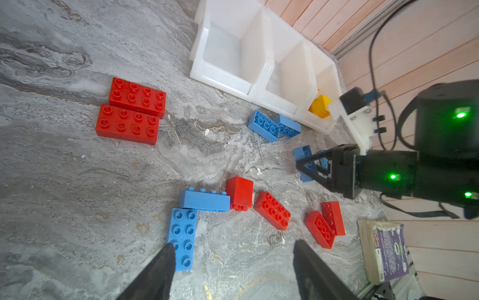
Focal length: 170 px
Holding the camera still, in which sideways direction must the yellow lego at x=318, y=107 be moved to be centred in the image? left
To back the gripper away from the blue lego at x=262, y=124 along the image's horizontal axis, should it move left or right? left
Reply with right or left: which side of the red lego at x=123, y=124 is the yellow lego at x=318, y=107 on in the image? right
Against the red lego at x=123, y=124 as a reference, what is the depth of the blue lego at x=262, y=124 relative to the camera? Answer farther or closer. farther
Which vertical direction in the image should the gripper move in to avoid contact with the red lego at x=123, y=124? down
